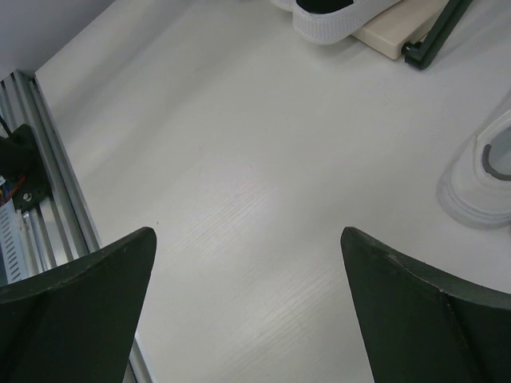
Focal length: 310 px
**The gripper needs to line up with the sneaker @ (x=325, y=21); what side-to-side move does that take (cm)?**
Probably 8.5 cm to the right.

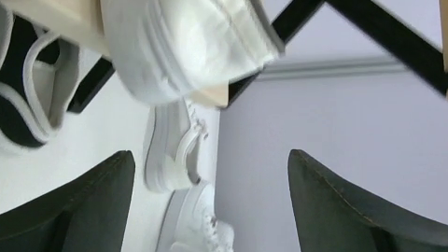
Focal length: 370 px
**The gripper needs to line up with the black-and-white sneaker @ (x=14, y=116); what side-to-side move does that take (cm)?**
Probably 16.2 cm to the left.

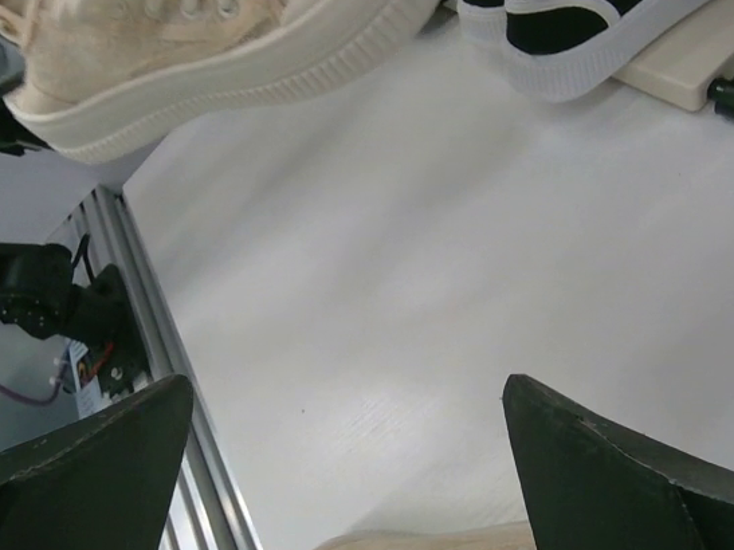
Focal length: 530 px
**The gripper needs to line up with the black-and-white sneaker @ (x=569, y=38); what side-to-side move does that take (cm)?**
Probably 14.4 cm to the right.

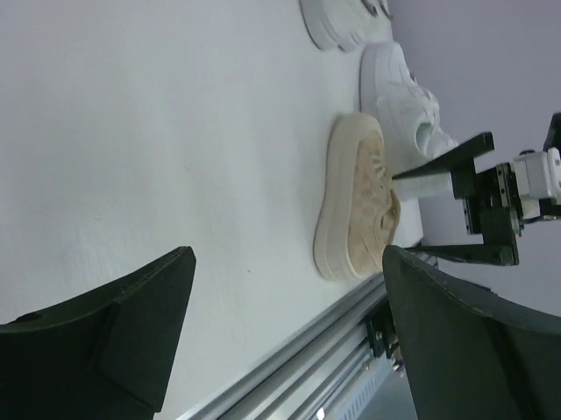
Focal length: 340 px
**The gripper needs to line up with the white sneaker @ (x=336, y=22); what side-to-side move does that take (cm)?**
Probably 6.4 cm to the right.

